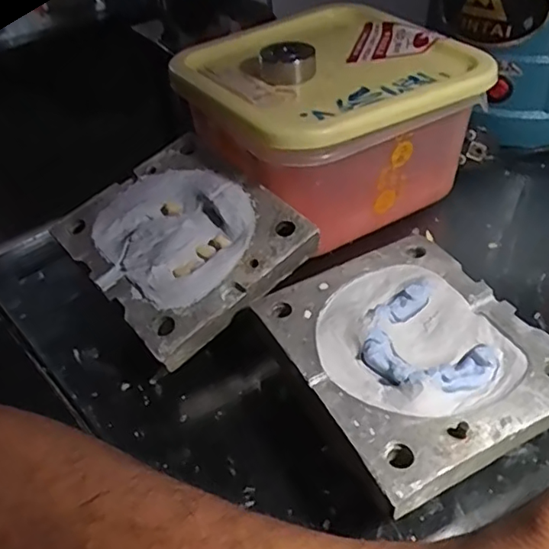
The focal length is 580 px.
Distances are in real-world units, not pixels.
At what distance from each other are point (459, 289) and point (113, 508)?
0.652ft

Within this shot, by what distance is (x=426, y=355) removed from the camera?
11.20 inches

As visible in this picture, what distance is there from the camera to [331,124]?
30.9 cm

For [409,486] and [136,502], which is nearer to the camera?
[136,502]

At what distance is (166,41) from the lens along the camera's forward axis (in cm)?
67.4

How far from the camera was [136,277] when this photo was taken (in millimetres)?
324

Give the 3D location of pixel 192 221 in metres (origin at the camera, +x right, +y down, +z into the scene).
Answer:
(-0.048, -0.031, 0.339)

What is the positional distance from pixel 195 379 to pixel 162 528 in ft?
0.483

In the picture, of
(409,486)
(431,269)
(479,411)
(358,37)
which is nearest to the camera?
(409,486)

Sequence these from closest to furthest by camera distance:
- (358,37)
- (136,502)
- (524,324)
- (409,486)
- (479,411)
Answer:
1. (136,502)
2. (409,486)
3. (479,411)
4. (524,324)
5. (358,37)

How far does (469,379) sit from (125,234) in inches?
8.15

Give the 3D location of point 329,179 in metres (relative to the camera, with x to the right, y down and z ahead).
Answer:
(0.032, -0.056, 0.339)

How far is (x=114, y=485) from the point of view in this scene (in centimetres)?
20.6

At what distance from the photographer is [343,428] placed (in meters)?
0.247

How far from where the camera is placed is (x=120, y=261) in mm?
332

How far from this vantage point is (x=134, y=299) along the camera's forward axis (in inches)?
12.45

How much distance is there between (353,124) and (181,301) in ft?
0.438

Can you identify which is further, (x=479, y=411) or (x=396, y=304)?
(x=396, y=304)

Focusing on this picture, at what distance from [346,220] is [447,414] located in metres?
0.161

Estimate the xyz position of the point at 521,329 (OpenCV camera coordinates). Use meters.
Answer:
(0.119, 0.026, 0.280)

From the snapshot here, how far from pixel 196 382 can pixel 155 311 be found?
5.2 cm

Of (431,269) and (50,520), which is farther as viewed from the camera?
(431,269)

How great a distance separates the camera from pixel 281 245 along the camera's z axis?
1.057 ft
